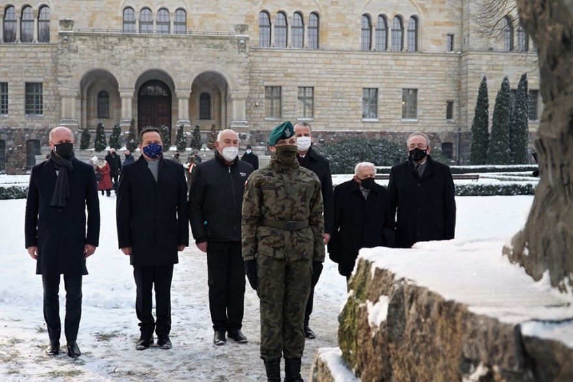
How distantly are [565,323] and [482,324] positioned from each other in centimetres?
25

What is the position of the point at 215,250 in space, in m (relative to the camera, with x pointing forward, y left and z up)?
(6.52, 0.71, -0.60)

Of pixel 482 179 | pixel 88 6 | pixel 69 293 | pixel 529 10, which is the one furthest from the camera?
pixel 88 6

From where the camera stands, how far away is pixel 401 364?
2.78 metres

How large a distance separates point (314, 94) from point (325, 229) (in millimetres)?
30514

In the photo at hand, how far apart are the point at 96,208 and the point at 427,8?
3421 cm

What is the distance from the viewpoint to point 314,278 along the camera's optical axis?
547 cm

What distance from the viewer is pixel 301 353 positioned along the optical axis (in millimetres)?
5152

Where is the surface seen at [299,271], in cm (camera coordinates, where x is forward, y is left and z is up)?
(507, -10, -63)

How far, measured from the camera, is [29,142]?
115ft

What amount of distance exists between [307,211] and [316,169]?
1623 millimetres

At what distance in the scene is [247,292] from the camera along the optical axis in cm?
902

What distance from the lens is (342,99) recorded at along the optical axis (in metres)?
36.7

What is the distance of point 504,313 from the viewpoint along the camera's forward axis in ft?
6.93

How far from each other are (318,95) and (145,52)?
31.6 feet

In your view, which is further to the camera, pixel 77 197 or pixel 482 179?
pixel 482 179

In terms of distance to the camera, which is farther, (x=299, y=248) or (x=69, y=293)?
(x=69, y=293)

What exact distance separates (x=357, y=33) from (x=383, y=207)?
1247 inches

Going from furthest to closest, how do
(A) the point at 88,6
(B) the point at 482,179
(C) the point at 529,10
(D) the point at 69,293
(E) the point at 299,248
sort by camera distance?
(A) the point at 88,6 > (B) the point at 482,179 > (D) the point at 69,293 > (E) the point at 299,248 > (C) the point at 529,10

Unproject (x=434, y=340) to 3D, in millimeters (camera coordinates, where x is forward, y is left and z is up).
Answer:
(2467, -560, -564)

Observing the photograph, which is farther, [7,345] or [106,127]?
[106,127]

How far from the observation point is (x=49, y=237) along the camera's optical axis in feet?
19.3

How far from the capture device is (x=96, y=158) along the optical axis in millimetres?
21781
